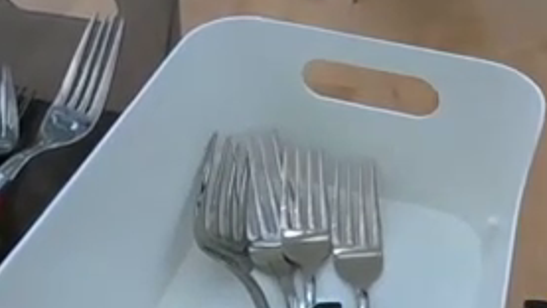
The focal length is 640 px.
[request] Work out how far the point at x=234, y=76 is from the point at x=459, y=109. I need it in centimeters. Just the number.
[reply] 9
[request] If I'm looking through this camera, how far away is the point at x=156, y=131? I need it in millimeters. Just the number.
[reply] 243
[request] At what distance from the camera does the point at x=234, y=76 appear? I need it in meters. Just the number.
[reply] 0.28
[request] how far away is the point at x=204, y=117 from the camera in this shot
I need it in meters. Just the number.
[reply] 0.28
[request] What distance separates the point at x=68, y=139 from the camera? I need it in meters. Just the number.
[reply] 0.31
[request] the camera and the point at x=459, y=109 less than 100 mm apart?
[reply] No
